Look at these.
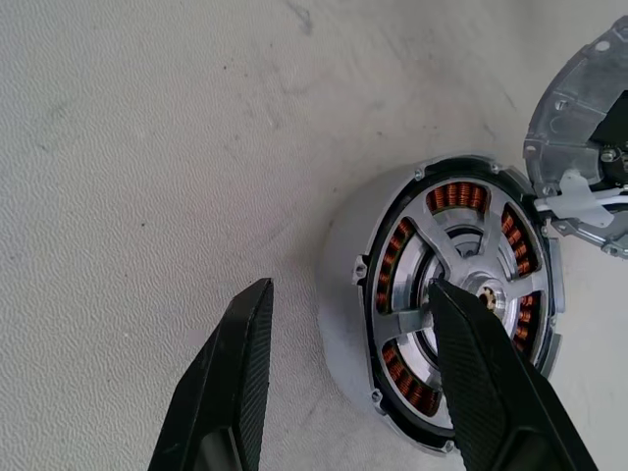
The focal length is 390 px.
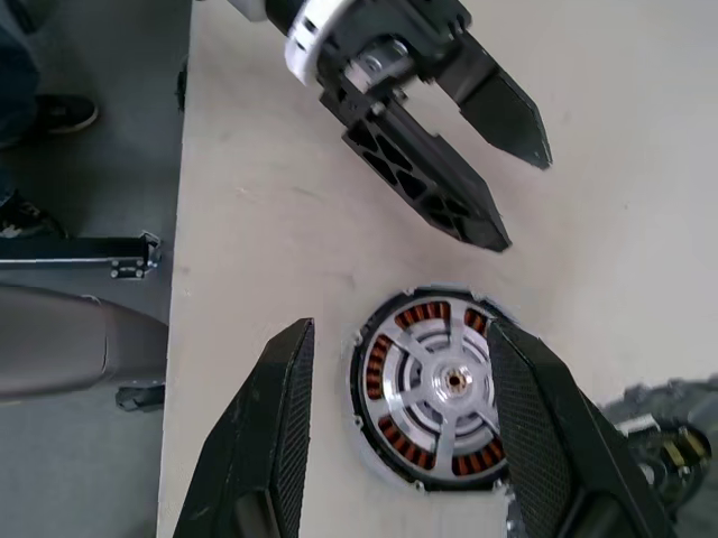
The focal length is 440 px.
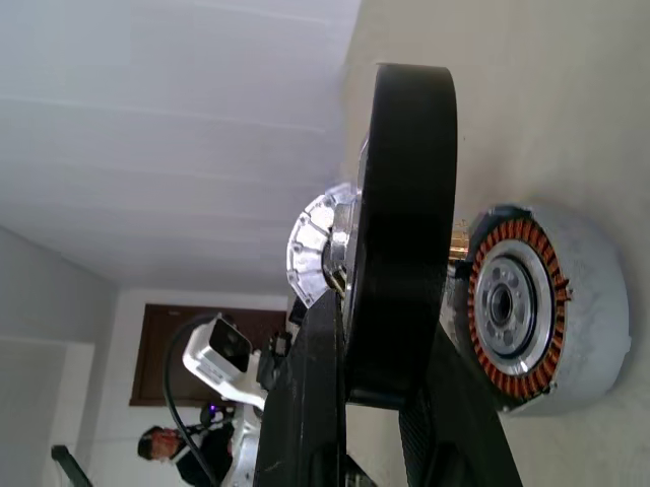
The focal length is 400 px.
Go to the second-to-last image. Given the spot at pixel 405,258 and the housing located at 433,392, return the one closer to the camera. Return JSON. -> {"value": "housing located at 433,392"}
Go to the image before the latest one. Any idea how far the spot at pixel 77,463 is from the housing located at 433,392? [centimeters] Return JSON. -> {"value_cm": 84.2}
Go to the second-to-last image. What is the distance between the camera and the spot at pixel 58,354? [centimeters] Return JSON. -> {"value_cm": 35.1}
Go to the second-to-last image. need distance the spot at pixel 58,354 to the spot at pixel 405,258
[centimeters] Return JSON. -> {"value_cm": 29.7}
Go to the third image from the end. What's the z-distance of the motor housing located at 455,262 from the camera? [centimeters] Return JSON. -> {"value_cm": 11.1}
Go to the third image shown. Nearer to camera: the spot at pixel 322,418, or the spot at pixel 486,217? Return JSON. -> {"value": "spot at pixel 322,418"}
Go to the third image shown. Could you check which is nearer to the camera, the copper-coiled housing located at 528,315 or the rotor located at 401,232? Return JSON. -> {"value": "rotor"}
